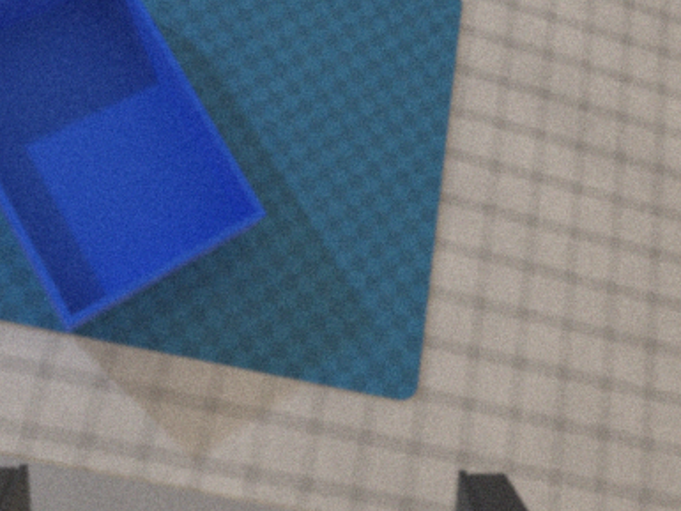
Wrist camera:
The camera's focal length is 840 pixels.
1. Would the hand remain short of the tray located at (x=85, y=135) following a 0.6m forward move along its axis?
No
2. How far do I need to slide sideways to line up with the tray? Roughly is fine.
Left by 0.10m
3. What is the fingertip distance to pixel (x=299, y=504)? Roughly is fine.
0.34m
